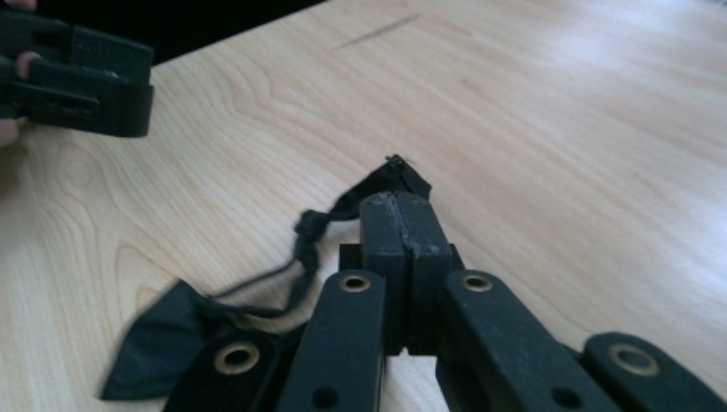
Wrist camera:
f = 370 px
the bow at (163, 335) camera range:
0.141m
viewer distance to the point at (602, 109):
0.228m
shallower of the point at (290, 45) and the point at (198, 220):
the point at (198, 220)
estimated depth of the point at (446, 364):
0.076m
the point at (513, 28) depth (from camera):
0.293m
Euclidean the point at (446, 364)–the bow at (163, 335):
0.115m
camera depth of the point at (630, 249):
0.166m
